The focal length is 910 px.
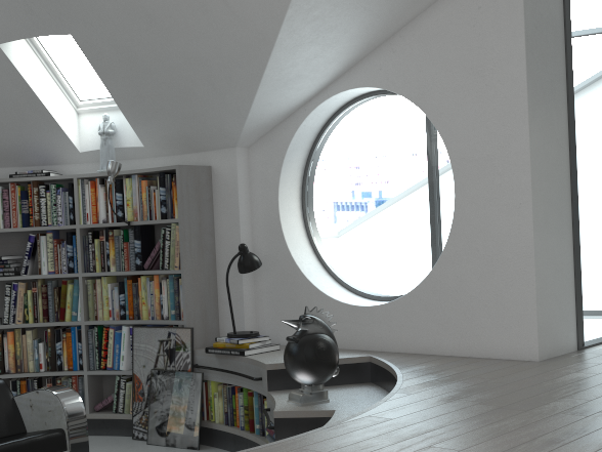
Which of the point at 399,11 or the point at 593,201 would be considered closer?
the point at 399,11

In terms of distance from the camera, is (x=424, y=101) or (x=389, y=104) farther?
(x=389, y=104)

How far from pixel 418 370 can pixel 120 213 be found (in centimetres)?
286

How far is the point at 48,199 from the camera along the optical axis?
708cm

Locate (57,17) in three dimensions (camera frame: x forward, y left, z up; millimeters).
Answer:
(5946, 1603, 1370)

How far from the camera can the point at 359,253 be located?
2646 cm

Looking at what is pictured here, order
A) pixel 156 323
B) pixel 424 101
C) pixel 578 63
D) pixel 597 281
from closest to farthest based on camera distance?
pixel 424 101 < pixel 156 323 < pixel 597 281 < pixel 578 63

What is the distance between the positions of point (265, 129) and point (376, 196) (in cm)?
3029

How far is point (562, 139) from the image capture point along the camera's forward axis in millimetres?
5695

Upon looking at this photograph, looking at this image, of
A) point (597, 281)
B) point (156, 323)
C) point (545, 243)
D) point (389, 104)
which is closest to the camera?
point (545, 243)

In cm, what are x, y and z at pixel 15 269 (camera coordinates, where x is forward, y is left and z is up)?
(707, 226, -34)

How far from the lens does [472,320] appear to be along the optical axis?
5.63 m

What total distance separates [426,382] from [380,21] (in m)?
2.29

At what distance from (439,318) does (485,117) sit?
4.18 feet

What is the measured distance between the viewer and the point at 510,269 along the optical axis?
17.9 ft

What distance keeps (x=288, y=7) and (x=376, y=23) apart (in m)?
0.79

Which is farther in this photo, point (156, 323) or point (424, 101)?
point (156, 323)

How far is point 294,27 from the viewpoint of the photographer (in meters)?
5.36

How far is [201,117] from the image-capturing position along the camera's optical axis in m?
6.51

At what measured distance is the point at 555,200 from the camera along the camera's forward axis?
5593 mm

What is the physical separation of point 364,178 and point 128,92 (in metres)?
30.5

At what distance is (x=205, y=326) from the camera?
6.78m

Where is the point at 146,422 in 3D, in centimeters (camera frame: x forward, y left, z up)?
(674, 116, -148)
